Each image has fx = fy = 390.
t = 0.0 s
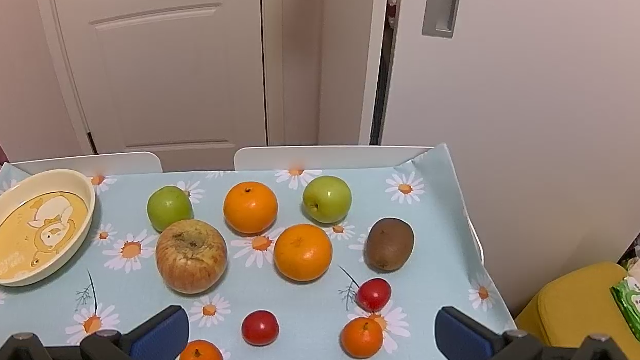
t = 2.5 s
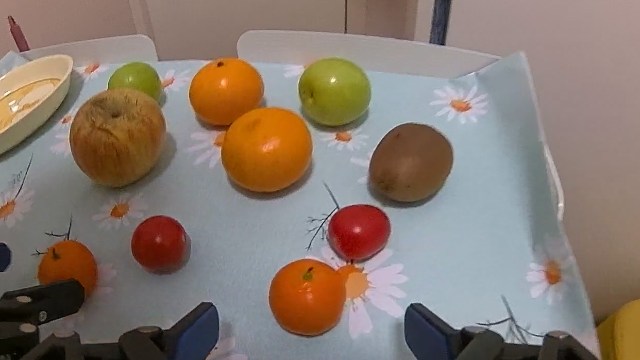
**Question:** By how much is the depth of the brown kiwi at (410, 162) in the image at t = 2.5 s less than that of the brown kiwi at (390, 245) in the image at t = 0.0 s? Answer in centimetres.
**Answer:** 16.3 centimetres

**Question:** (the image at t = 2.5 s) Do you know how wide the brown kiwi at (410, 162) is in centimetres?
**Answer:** 5.1 centimetres

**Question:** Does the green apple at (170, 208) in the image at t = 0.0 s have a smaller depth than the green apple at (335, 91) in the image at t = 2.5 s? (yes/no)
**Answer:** no

